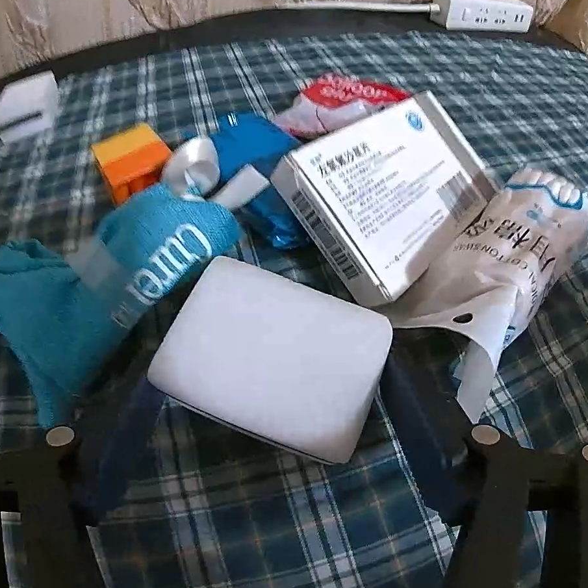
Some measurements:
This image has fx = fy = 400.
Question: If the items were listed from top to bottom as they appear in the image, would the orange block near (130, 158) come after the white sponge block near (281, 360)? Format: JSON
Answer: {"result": "no"}

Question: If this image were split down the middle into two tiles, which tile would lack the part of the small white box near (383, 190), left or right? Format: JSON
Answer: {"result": "left"}

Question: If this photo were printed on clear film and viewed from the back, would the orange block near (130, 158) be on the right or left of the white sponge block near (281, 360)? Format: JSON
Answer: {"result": "right"}

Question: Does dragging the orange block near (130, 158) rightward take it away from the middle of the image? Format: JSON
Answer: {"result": "no"}

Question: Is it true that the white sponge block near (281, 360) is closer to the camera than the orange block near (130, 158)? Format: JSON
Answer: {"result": "yes"}

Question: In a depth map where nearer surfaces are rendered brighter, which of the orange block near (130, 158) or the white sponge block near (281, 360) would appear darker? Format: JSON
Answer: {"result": "the orange block"}

